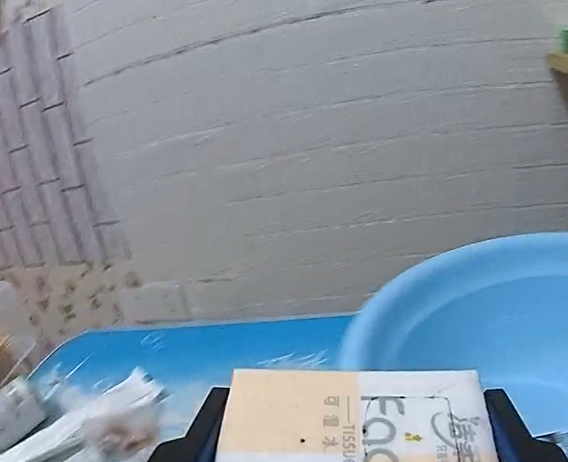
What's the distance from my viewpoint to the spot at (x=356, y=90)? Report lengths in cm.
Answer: Around 79.3 cm.
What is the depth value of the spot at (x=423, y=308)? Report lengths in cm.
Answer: Around 29.1 cm.
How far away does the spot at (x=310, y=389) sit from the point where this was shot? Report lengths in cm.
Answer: Around 10.6 cm.
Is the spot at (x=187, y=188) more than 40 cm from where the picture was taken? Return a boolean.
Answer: True
